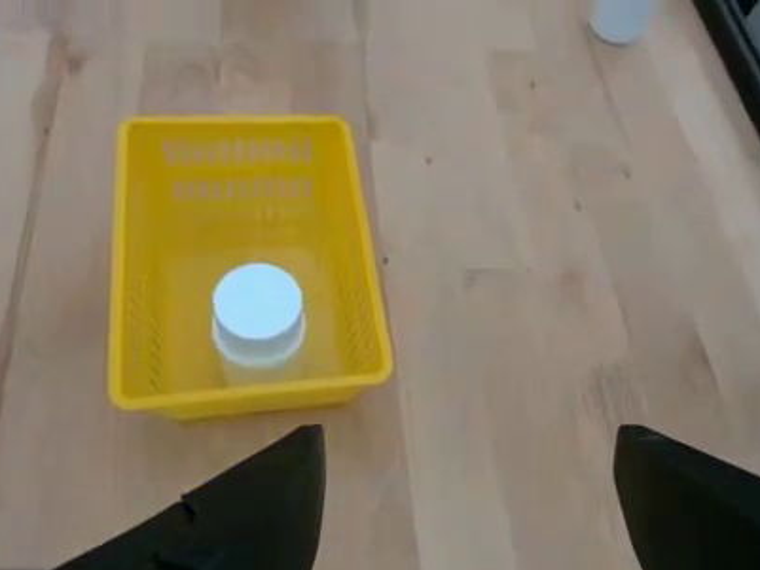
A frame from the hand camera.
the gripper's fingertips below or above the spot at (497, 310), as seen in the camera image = below
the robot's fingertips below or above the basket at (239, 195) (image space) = below
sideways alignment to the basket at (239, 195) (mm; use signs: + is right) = -103
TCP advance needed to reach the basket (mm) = 246
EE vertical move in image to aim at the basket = up
